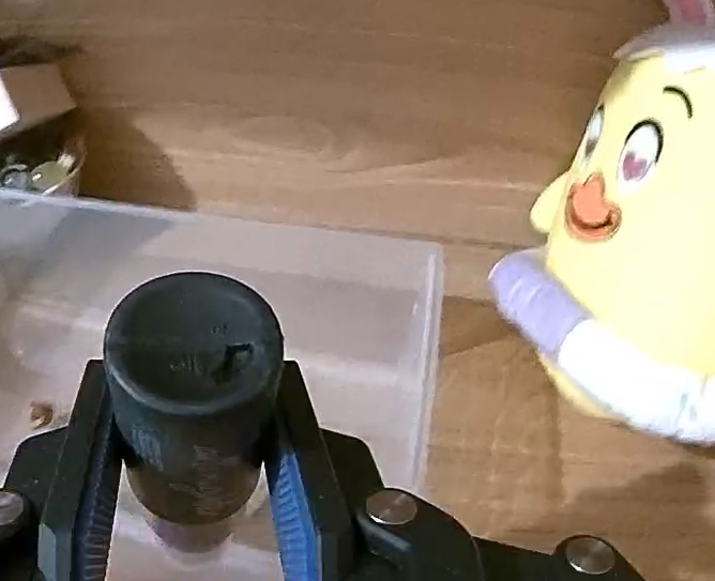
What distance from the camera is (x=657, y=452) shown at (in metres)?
0.30

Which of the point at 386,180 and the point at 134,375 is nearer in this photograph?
the point at 134,375

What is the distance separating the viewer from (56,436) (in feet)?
0.30

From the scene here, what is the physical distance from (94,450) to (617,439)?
0.926 ft

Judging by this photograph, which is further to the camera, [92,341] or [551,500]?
[92,341]

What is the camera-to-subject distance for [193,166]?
0.41 metres

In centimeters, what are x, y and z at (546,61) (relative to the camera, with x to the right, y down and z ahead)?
(10.9, -12.0, 34.0)

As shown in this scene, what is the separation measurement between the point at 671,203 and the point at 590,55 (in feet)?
0.45

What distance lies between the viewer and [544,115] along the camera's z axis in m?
0.36

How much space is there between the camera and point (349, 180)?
0.40 m

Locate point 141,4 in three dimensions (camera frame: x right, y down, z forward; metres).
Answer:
(-0.121, -0.167, 0.345)

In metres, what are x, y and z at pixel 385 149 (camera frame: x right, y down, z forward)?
(0.018, -0.083, 0.387)

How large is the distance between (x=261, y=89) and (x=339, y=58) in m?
0.05

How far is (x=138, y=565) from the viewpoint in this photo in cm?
20.9

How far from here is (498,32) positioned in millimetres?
334

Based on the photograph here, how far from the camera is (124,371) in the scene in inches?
3.36

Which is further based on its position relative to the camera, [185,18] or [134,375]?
[185,18]

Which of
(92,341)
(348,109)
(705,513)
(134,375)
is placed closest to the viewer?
(134,375)

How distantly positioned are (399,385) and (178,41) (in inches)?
9.12

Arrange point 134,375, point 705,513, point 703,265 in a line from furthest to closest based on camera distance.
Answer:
point 705,513
point 703,265
point 134,375

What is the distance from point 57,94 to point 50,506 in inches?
14.23

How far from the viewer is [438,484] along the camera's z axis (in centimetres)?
28.7
